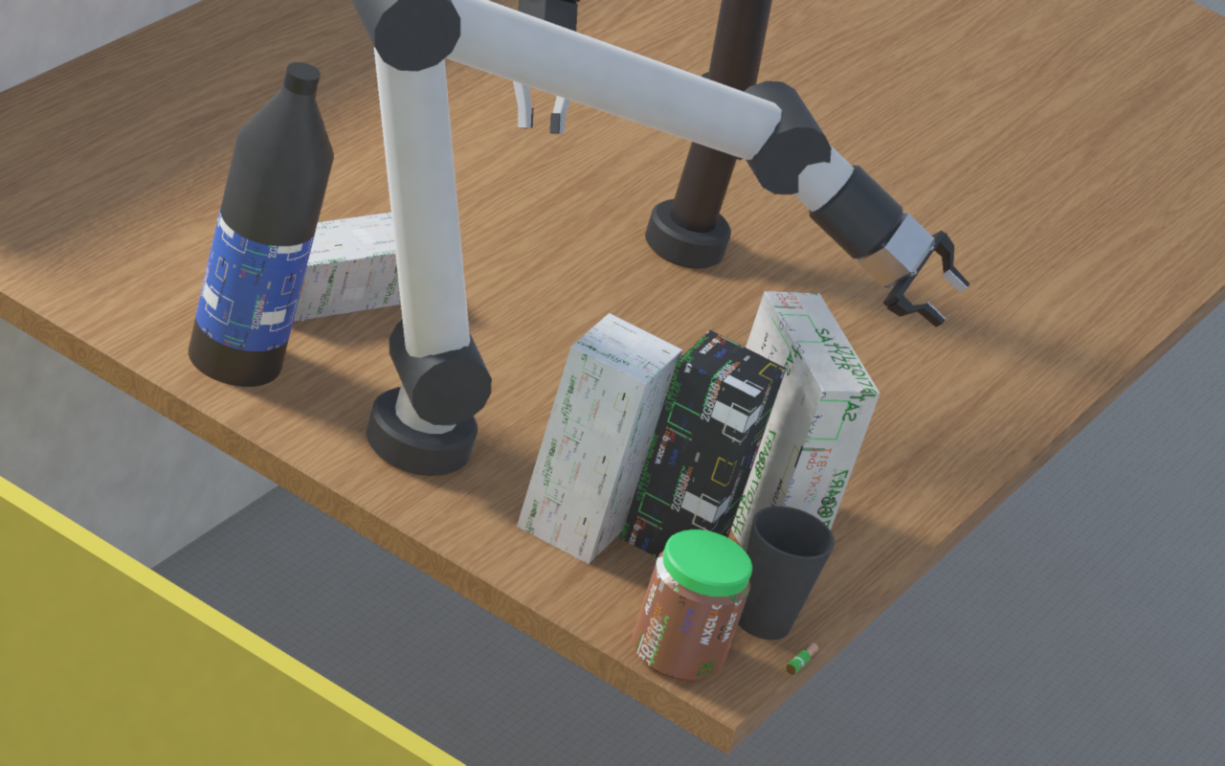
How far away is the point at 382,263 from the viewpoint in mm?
3341

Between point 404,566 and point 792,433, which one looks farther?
point 404,566

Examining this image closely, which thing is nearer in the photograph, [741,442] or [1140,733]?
[741,442]

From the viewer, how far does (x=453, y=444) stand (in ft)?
10.36

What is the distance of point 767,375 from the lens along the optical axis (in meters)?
3.07

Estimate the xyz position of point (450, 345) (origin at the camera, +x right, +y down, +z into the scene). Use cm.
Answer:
(-14.4, -3.4, 310.8)

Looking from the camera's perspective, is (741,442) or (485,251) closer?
(741,442)

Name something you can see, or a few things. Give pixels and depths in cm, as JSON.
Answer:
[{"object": "box", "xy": [703, 442], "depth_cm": 308.0}, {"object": "battery", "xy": [802, 659], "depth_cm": 306.7}]

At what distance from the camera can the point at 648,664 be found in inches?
118.50

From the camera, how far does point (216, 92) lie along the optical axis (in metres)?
3.64

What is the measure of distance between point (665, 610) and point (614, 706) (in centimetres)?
143.8

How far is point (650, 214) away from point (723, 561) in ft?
2.47

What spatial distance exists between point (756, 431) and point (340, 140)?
0.72m

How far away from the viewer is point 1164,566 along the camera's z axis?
196.42 inches

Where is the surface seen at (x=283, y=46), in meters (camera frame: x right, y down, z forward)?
(-0.352, -0.360, 3.753)

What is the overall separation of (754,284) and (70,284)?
72.7 centimetres

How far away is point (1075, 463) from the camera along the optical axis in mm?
5155

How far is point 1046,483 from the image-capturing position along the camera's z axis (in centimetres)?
509.1
